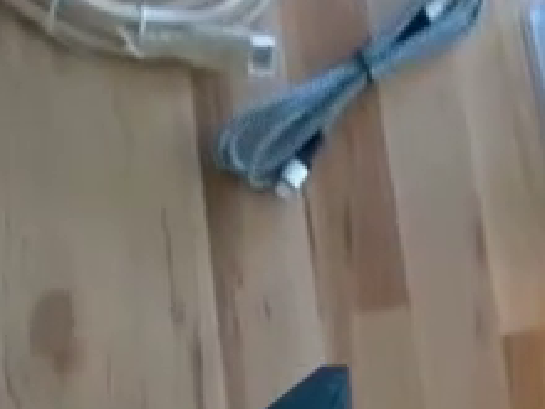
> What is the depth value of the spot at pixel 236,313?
Roughly 14.2 inches
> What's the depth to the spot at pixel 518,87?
Roughly 16.3 inches
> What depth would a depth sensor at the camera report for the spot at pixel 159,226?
Roughly 14.3 inches
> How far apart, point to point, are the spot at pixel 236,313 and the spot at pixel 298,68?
Roughly 4.8 inches
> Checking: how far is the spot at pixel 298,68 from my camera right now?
Roughly 15.5 inches
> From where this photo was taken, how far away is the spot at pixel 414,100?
Roughly 15.8 inches
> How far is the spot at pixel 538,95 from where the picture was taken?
Roughly 16.3 inches
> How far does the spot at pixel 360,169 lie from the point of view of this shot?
Roughly 15.2 inches
